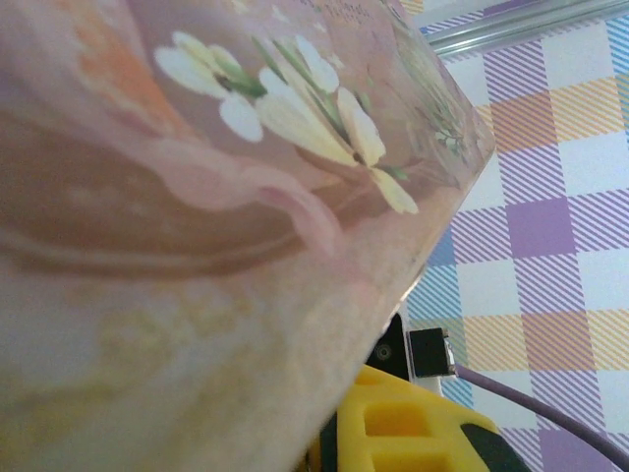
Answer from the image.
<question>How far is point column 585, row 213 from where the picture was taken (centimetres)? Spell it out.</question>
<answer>sixty centimetres</answer>
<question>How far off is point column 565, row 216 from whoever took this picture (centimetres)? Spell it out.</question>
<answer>sixty-one centimetres</answer>
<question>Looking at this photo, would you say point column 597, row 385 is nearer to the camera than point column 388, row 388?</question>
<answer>no</answer>
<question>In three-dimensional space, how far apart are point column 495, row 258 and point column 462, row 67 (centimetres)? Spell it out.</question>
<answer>thirty-five centimetres</answer>
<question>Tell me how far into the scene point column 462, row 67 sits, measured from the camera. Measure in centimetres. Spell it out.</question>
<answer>sixty-nine centimetres</answer>
